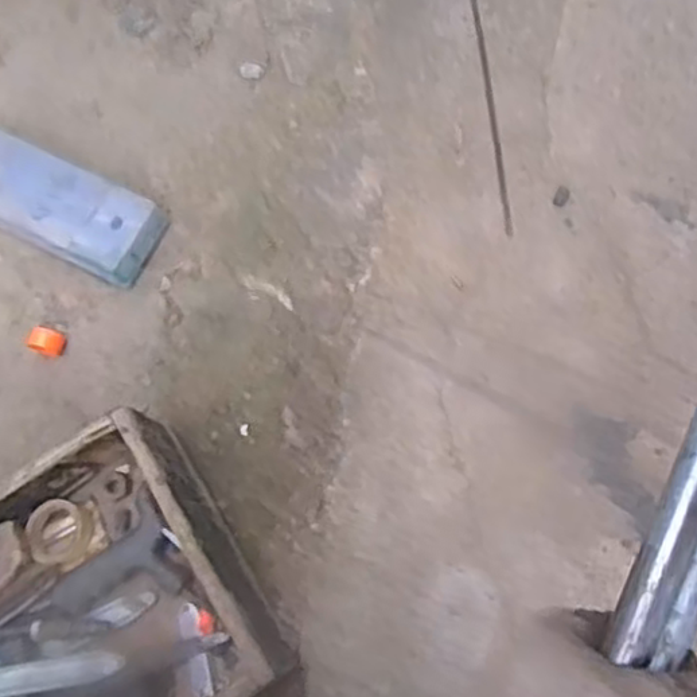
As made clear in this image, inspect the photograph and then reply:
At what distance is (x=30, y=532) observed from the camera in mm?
744

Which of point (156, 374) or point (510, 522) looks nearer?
point (510, 522)

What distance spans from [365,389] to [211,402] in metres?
0.146

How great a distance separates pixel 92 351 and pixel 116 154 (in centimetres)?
19.2

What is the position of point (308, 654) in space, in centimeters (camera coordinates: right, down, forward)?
(-2.8, 23.9, 71.3)

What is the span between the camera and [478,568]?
2.309ft

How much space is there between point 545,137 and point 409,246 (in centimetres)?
15.6

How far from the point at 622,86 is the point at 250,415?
0.440 m

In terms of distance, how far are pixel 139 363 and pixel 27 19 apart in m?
0.383

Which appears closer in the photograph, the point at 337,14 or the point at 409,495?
the point at 409,495

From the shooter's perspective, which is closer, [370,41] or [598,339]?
[598,339]

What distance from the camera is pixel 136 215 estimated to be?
0.806 meters

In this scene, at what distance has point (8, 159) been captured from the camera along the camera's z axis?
0.830m

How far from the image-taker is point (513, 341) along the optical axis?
0.724m

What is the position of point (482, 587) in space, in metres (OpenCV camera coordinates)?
(0.108, 0.187, 0.696)

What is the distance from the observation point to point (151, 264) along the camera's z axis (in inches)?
33.32

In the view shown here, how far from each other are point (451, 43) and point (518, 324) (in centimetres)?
27.6

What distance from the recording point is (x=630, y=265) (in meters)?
0.713

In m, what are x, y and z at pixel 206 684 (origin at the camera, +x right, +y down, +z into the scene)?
(-0.105, 0.255, 0.703)

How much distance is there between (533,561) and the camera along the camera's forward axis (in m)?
0.700

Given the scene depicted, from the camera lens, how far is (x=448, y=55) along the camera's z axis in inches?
31.02
